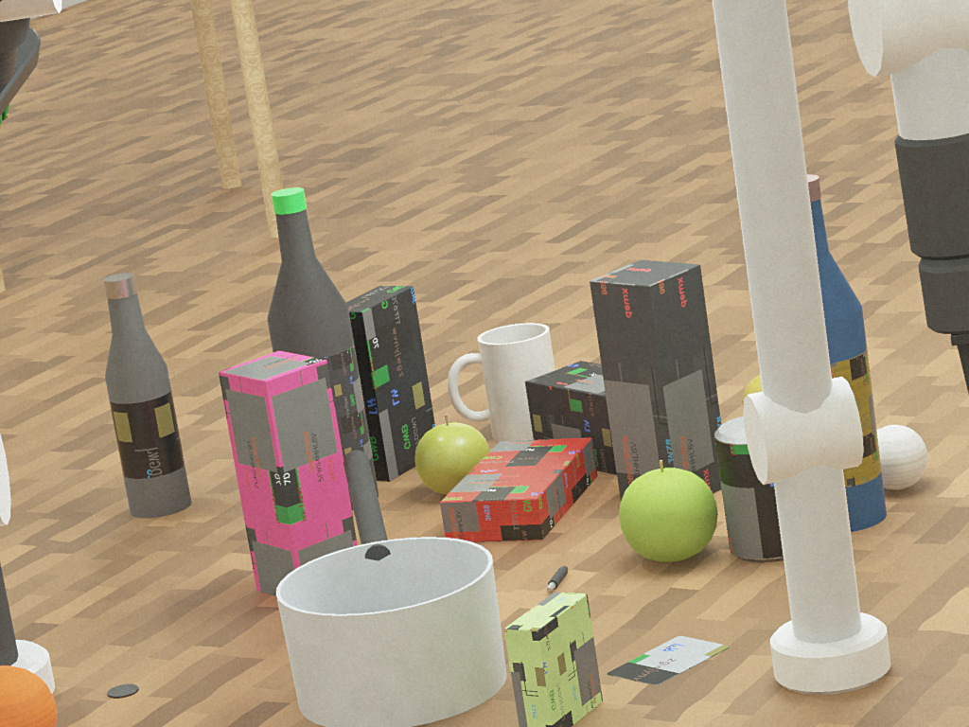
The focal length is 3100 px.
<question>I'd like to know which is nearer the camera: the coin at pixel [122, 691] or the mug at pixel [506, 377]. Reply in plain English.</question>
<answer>The coin sits closer.</answer>
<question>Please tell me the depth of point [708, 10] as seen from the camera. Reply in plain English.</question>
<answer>5.30 meters.</answer>
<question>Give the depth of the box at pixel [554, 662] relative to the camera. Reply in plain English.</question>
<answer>Estimated at 2.28 meters.</answer>
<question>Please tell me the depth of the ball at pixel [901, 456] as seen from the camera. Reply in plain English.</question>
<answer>I'd estimate 2.69 meters.</answer>
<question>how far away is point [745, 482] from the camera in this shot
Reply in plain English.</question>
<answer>It's 2.57 meters away.</answer>
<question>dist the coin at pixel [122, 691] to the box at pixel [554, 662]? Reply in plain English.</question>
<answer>It's about 0.42 meters.</answer>
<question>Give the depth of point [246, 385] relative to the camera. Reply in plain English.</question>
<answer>I'd say 2.63 meters.</answer>
